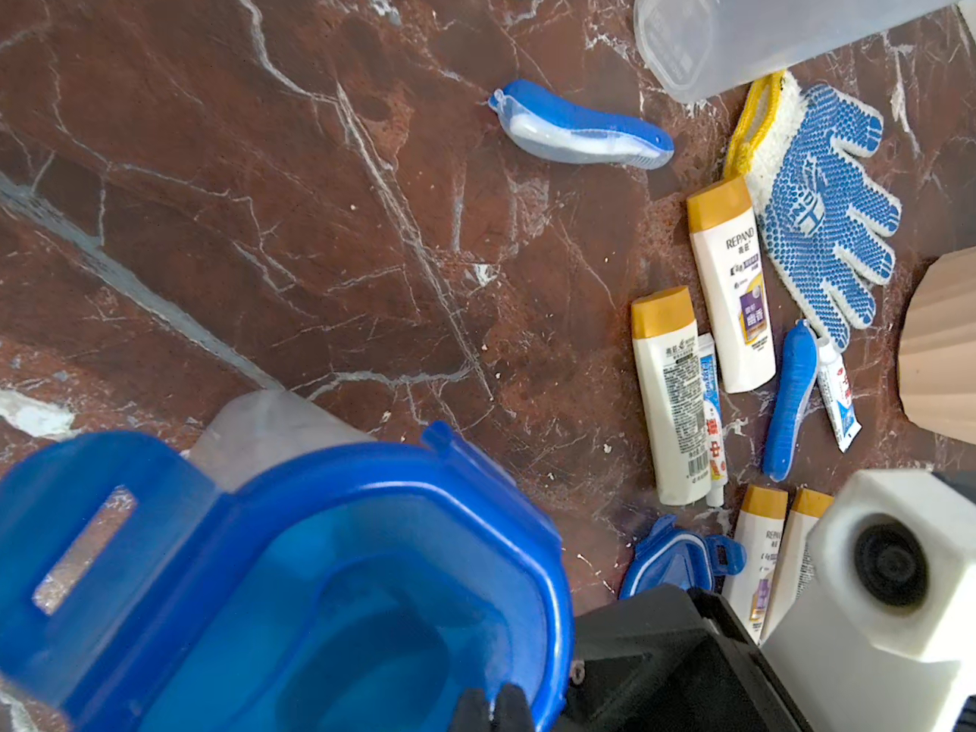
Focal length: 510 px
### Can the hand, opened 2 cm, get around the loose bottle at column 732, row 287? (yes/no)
no

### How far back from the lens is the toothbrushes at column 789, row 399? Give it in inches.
The toothbrushes at column 789, row 399 lies at roughly 14.5 in from the camera.

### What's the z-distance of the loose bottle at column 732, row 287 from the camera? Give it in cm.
Relative to the camera, the loose bottle at column 732, row 287 sits at a depth of 30.1 cm.

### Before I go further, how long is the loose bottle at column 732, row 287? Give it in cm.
Taking its longest dimension, the loose bottle at column 732, row 287 measures about 11.9 cm.

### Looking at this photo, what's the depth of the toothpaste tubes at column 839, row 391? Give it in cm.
The distance from the camera to the toothpaste tubes at column 839, row 391 is 39.4 cm.

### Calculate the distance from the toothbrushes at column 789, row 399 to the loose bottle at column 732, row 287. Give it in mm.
The estimated distance from the loose bottle at column 732, row 287 to the toothbrushes at column 789, row 399 is 116 mm.

